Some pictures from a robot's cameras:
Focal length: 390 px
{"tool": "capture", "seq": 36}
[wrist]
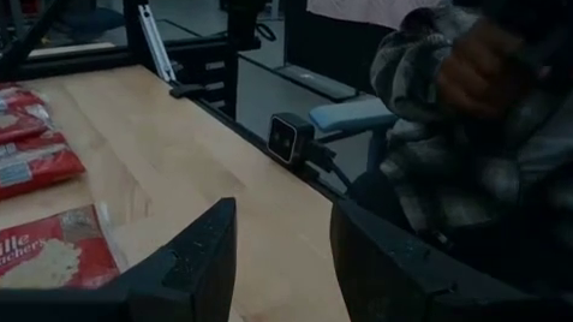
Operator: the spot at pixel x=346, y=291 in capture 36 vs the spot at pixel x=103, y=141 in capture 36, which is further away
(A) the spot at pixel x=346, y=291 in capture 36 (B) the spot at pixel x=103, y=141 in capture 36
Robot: (B) the spot at pixel x=103, y=141 in capture 36
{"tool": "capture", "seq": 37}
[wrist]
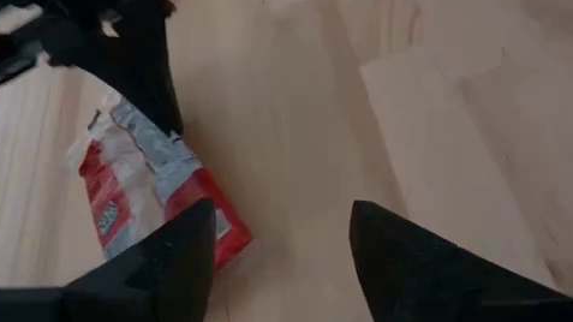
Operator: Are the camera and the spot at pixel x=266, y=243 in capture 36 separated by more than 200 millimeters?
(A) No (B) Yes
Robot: (B) Yes
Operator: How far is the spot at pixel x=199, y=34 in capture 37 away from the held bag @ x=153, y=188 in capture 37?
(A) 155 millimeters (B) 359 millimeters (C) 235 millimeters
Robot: (A) 155 millimeters
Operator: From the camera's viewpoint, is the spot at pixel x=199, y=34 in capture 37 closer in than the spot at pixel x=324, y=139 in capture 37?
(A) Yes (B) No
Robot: (B) No
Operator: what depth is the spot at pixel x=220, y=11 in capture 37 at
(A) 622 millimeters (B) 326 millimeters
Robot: (B) 326 millimeters
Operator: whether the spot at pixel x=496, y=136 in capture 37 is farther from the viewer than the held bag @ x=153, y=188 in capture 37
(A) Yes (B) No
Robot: (B) No
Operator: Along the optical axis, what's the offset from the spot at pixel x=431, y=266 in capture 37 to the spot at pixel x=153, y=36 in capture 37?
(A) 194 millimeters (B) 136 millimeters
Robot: (B) 136 millimeters
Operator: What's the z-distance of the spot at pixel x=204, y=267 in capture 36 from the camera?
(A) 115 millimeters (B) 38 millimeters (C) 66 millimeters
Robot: (C) 66 millimeters
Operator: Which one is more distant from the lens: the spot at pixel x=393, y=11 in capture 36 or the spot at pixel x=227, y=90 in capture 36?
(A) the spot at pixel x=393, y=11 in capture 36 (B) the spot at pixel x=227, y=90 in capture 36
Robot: (A) the spot at pixel x=393, y=11 in capture 36
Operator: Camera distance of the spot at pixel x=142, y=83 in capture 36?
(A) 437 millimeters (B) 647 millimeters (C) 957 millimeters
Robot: (B) 647 millimeters
